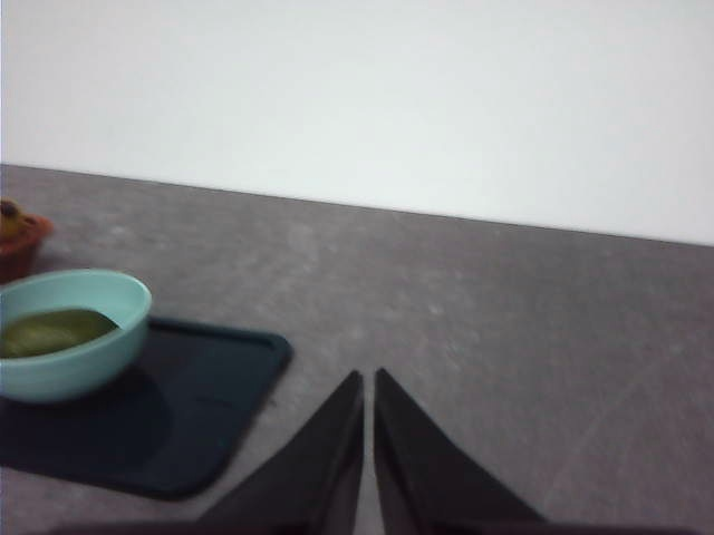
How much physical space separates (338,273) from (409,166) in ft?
0.764

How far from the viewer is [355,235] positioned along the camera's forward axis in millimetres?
640

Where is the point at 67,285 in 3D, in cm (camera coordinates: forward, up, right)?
(38.7, -1.5, -22.8)

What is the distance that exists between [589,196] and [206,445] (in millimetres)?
560

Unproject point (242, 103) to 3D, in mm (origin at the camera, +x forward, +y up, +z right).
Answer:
(715, 231, -175)

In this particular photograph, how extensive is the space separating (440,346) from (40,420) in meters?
0.292

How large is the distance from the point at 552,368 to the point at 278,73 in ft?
1.708

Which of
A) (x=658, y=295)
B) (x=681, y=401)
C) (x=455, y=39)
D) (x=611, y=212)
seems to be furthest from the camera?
(x=611, y=212)

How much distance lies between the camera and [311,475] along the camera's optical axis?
0.077m

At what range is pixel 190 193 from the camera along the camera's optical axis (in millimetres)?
764

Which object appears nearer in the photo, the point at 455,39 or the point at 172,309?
the point at 172,309

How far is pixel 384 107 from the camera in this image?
67.3 cm

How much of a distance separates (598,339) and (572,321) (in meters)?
0.032

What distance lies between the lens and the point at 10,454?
297 millimetres

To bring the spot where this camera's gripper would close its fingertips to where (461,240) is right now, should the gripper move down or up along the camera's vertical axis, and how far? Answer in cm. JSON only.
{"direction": "up", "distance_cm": 6.2}

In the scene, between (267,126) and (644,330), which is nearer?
(644,330)

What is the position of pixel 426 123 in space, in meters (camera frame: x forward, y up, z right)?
(0.669, 0.190, 0.081)

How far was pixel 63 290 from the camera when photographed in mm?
386

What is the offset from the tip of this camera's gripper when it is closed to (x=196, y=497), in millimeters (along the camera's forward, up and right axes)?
(159, -100, -95)

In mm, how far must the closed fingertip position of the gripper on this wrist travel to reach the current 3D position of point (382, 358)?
286

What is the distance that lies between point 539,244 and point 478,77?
8.82 inches

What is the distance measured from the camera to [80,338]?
32.9 centimetres

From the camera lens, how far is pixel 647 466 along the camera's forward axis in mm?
315

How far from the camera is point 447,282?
0.533 metres

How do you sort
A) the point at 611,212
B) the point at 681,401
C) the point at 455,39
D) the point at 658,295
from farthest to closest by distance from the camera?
the point at 611,212 → the point at 455,39 → the point at 658,295 → the point at 681,401

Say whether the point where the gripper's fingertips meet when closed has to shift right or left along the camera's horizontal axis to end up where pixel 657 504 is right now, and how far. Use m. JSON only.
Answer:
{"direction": "right", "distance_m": 0.166}

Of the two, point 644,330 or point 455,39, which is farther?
point 455,39
